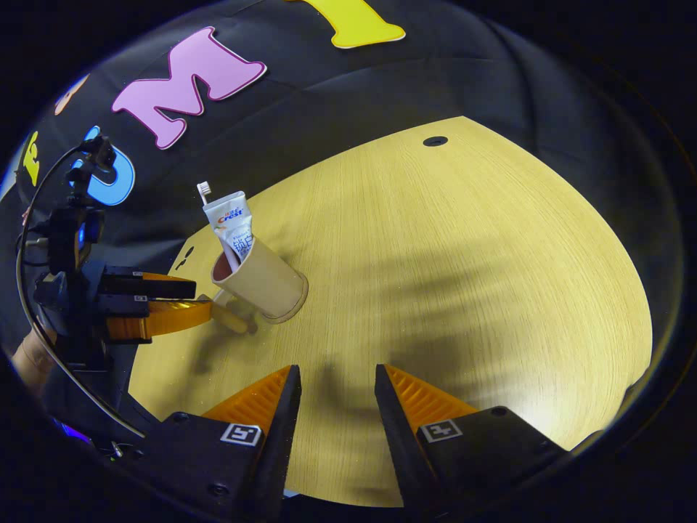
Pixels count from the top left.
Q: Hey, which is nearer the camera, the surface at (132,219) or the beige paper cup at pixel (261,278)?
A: The beige paper cup at pixel (261,278), by the look of it.
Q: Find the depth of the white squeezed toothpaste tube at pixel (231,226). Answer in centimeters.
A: Roughly 24.2 cm.
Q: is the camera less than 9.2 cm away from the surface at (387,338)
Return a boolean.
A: false
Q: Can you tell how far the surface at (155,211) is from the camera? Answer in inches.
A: Roughly 23.5 in from the viewpoint.
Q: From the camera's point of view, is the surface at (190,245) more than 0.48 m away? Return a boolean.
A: true
